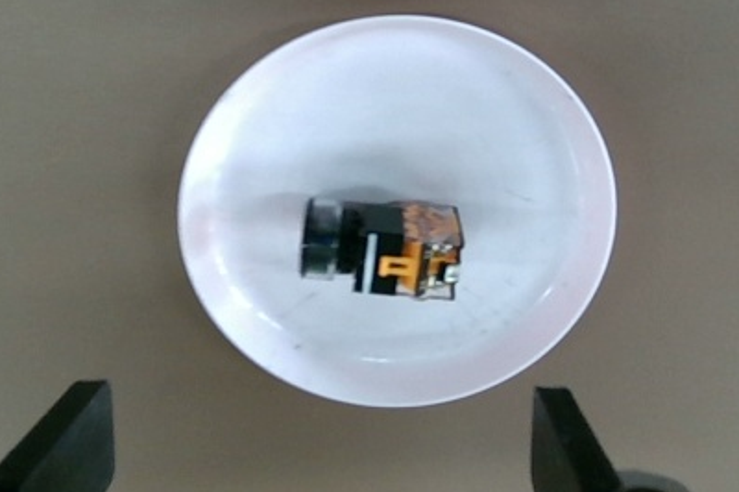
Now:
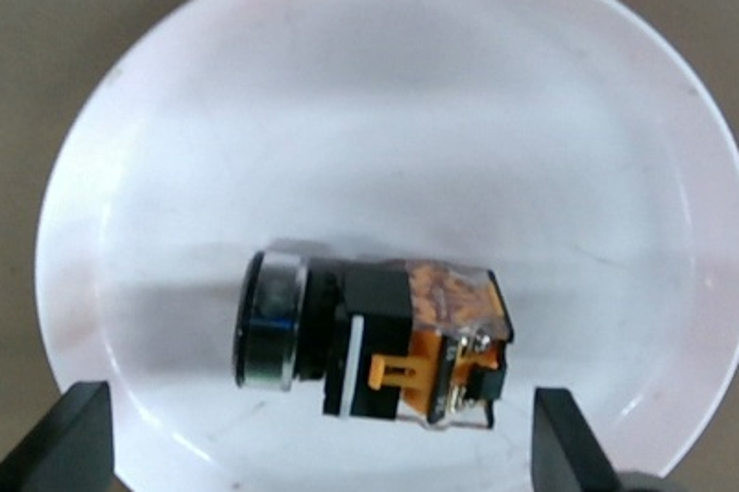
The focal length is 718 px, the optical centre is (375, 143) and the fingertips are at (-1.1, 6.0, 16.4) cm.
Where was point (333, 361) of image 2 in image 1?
[358, 260]
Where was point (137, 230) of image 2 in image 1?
[237, 185]
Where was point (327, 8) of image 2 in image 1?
[352, 49]
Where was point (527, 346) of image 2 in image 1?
[481, 254]
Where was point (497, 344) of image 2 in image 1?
[455, 249]
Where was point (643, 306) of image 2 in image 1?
[553, 228]
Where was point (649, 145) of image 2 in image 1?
[552, 129]
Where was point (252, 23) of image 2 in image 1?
[307, 60]
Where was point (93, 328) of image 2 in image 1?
[210, 247]
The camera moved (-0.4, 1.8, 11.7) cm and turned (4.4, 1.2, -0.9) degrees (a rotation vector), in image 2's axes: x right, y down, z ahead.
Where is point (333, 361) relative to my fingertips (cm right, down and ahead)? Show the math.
Match in image 1: (358, 260)
Lens distortion: small
Without the rotation = (358, 260) rotated by (-4.4, -1.2, 0.9) degrees = (340, 317)
Shift in y = 317 − 361 = -44 px
Pixels from centre = 317 − 143 = 174 px
Depth = (focal length × move down − pixels from centre × move ahead) ÷ shift = (718 × 1.8 − 174 × 11.7) ÷ (-44) = (1292.4 − 2035.8) ÷ (-44) = -743.4 ÷ (-44) = 16.9 cm
Right of the camera = (x − centre x) × depth ÷ focal length = (333 − 375) × 16.9 ÷ 718 = -1.0 cm
Down from the camera = (y − centre y) × depth ÷ focal length = (361 − 143) × 16.9 ÷ 718 = 5.1 cm
Offset = (right, down, depth) − fingertips = (-1.0, 5.1, 16.9) − (-1.1, 6.0, 16.4) = (0.1, -0.9, 0.5) cm
Would closing now pinch that exact spot? maybe
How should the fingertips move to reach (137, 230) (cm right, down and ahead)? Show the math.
Match in image 1: (237, 185)
Lens distortion: small
Without the rotation = (237, 185) rotated by (-4.4, -1.2, 0.9) degrees = (219, 239)
Shift in x = 219 − 137 = 82 px
Pixels from centre = 219 − 375 = -156 px
Depth = (focal length × move right − pixels from centre × move ahead) ÷ shift = (718 × (-0.4) − (-156) × 11.7) ÷ 82 = (-287.2 − (-1825.2)) ÷ 82 = 1538 ÷ 82 = 18.8 cm
Right of the camera = (x − centre x) × depth ÷ focal length = (137 − 375) × 18.8 ÷ 718 = -6.2 cm
Down from the camera = (y − centre y) × depth ÷ focal length = (230 − 143) × 18.8 ÷ 718 = 2.3 cm
Offset = (right, down, depth) − fingertips = (-6.2, 2.3, 18.8) − (-1.1, 6.0, 16.4) = (-5.1, -3.7, 2.4) cm
Would closing now pinch that exact spot? no
